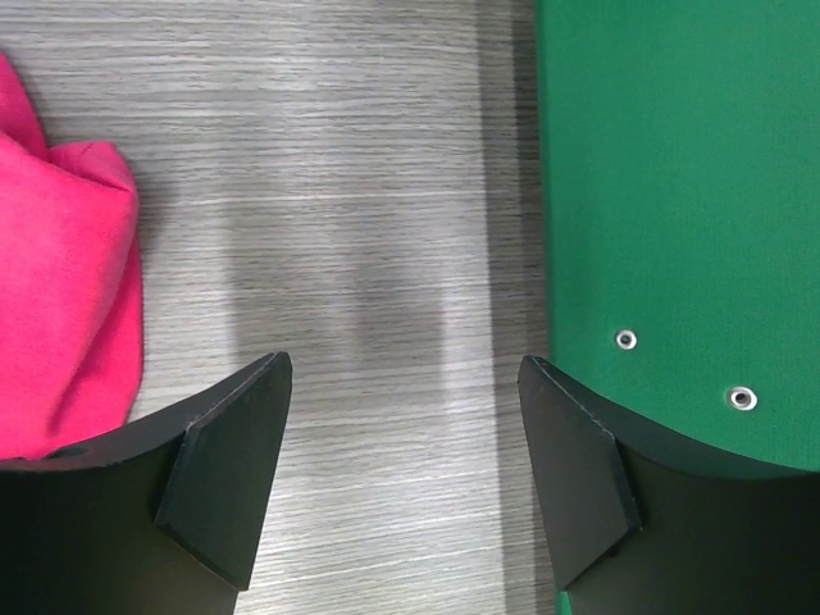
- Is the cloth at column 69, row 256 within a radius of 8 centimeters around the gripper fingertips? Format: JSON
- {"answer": false}
